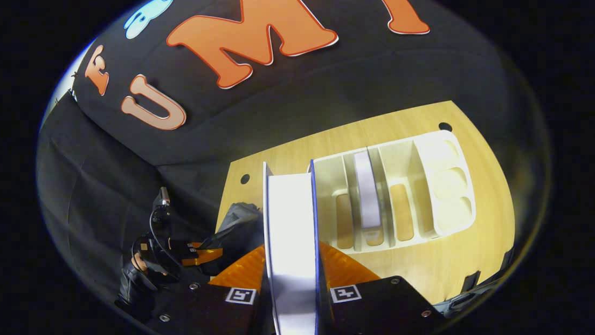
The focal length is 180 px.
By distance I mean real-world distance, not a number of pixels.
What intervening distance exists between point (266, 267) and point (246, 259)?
0.062 feet

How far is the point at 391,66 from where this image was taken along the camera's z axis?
338 millimetres

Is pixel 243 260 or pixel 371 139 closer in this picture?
pixel 243 260

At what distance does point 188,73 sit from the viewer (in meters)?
0.338

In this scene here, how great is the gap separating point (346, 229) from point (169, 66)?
0.734 meters

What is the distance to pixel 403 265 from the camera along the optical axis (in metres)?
0.330

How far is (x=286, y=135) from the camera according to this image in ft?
2.258

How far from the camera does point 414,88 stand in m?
0.395

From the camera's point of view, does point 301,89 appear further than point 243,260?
Yes

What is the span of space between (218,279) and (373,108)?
2.026 ft

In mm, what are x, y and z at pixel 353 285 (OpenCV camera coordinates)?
(29, 67, 64)

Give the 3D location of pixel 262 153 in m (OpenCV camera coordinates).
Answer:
(-0.163, -0.075, 0.797)

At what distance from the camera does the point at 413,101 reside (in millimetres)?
454

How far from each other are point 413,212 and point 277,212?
0.441 metres

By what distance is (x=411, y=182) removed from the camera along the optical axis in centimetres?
40.1

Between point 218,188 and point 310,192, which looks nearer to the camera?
point 310,192

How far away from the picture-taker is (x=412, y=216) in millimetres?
380
